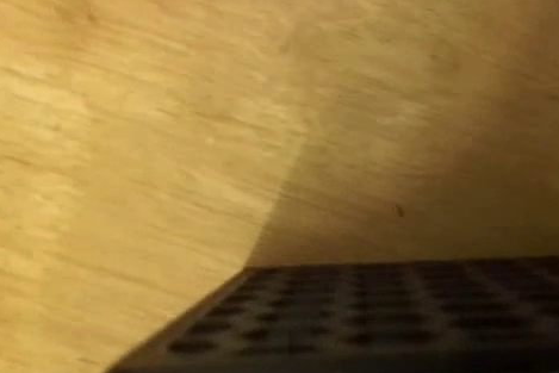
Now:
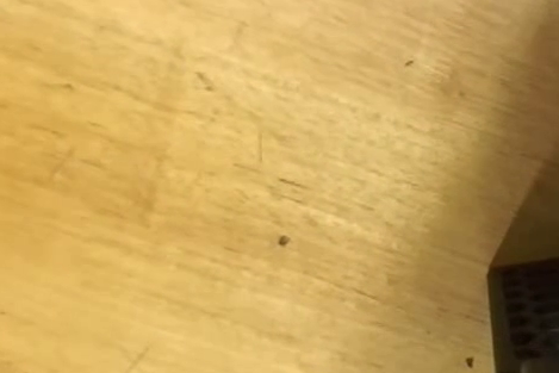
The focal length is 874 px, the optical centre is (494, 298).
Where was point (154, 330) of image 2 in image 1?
out of view
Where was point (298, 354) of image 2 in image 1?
out of view
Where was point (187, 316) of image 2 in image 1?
out of view
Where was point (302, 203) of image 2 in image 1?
out of view
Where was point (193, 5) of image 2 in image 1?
out of view
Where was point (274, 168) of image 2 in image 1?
out of view
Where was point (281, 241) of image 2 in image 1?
out of view
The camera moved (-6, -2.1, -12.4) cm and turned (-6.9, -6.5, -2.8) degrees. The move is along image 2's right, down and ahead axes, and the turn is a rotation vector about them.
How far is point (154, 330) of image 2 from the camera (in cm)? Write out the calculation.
In image 1: out of view, so can't triangulate
Depth ≈ 36.8 cm
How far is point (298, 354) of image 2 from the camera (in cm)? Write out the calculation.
In image 1: out of view, so can't triangulate
Depth ≈ 37.3 cm
